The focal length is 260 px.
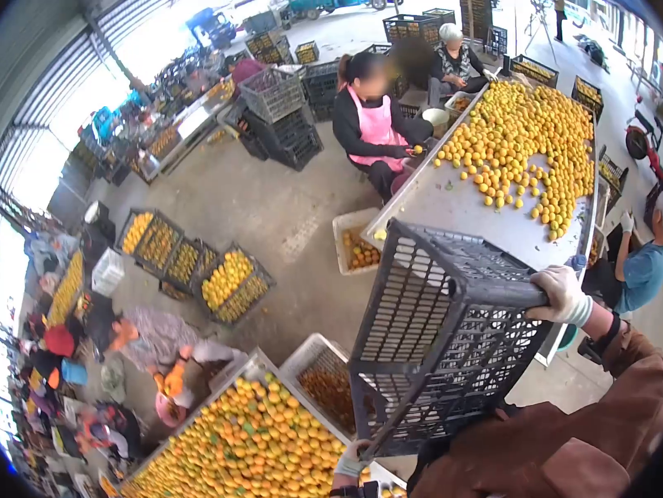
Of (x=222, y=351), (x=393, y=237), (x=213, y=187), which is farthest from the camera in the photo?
(x=213, y=187)

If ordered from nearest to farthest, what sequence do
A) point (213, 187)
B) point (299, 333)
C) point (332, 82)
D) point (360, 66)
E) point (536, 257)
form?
point (536, 257)
point (360, 66)
point (299, 333)
point (332, 82)
point (213, 187)

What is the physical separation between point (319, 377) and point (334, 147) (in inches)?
69.37

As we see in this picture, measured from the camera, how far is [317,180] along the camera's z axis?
1.948 metres

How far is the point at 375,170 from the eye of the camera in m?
1.259

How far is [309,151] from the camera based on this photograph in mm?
1972

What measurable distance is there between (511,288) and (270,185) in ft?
6.515

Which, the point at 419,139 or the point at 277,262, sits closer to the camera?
the point at 419,139

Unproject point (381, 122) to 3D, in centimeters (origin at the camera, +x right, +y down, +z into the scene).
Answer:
(26.9, -67.3, 123.1)

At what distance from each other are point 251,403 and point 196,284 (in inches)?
37.64

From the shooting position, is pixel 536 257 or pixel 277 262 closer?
pixel 536 257

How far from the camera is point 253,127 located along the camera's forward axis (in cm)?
200.0

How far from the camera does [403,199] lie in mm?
1217

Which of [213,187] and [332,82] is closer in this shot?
[332,82]

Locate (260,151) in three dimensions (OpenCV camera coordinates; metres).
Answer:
(-0.653, -0.880, 2.140)

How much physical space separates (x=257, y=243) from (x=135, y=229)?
2.990 ft

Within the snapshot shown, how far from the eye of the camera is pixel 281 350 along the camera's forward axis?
4.430 ft

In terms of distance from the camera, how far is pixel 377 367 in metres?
0.724

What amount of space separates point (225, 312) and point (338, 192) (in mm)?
1136

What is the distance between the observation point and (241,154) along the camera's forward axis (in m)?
2.261

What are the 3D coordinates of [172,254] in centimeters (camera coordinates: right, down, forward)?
(-99.0, 4.4, 137.0)

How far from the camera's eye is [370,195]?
1.755 m

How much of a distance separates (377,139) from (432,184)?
1.283ft
